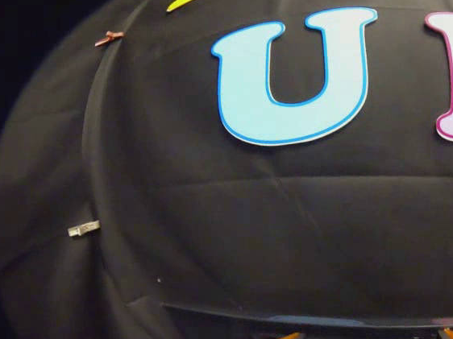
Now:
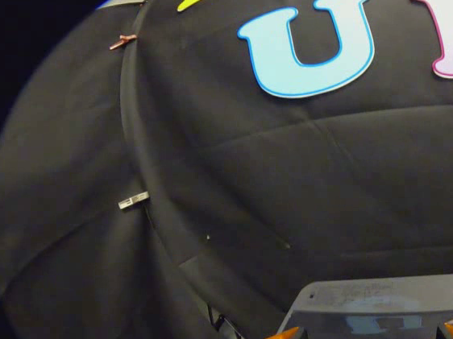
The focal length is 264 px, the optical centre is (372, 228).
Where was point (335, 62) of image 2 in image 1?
[317, 103]
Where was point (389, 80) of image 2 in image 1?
[380, 136]
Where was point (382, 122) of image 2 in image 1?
[362, 190]
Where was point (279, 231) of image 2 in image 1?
[231, 294]
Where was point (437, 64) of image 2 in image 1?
[442, 121]
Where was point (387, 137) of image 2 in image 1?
[365, 209]
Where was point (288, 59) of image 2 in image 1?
[261, 92]
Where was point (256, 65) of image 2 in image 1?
[222, 95]
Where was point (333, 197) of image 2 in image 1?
[293, 270]
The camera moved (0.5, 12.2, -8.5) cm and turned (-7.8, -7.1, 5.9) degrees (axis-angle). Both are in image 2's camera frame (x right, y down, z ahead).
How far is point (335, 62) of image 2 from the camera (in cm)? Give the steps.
Same point in image 1: (317, 103)
Lens distortion: too large to triangulate
Estimated depth ≈ 45.1 cm
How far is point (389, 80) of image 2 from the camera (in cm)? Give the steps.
Same point in image 1: (380, 136)
Lens distortion: too large to triangulate
Estimated depth ≈ 46.6 cm
